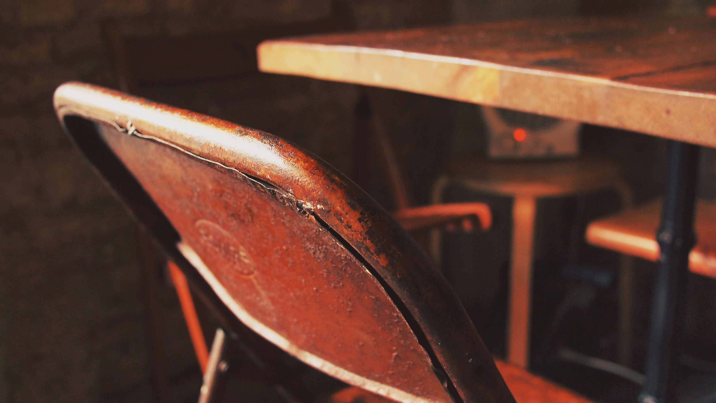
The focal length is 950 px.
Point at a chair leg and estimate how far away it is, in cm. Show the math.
Pixel: (521, 280)
Endpoints: (517, 365), (524, 196)
Apparent size = √((524 − 517)² + (365 − 196)²) = 169 px
True size ≈ 33.1 cm
Depth = focal length × true size ÷ apparent size = 950 × 33.1 ÷ 169 = 186.1 cm
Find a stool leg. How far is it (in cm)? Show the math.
Pixel: (624, 286)
Endpoints: (624, 182), (624, 365)
Apparent size = 365 − 182 = 183 px
True size ≈ 37.6 cm
Depth = focal length × true size ÷ apparent size = 950 × 37.6 ÷ 183 = 195.2 cm
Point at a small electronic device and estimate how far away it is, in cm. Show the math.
Pixel: (529, 135)
Endpoints: (487, 129), (578, 142)
Apparent size = √((578 − 487)² + (142 − 129)²) = 92 px
True size ≈ 19.5 cm
Depth = focal length × true size ÷ apparent size = 950 × 19.5 ÷ 92 = 201.4 cm
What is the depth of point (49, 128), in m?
1.744
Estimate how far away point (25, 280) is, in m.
1.756
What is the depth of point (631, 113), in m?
1.101
